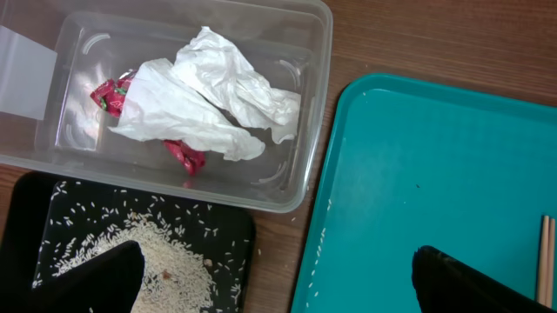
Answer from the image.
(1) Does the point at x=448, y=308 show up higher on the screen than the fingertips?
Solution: No.
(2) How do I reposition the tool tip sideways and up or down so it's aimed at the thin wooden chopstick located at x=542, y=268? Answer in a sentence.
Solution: Jog 0.291 m to the right and 0.174 m down.
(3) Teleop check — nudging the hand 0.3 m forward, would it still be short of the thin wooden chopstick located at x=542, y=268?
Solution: no
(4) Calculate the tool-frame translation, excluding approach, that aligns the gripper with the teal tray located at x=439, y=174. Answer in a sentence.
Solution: Aligning the claw with the teal tray located at x=439, y=174 in gripper coordinates takes 0.186 m to the right and 0.088 m down.
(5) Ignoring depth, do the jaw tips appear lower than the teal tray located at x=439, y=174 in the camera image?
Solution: Yes.
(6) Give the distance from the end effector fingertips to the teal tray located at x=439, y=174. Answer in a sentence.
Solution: It measures 0.296 m.
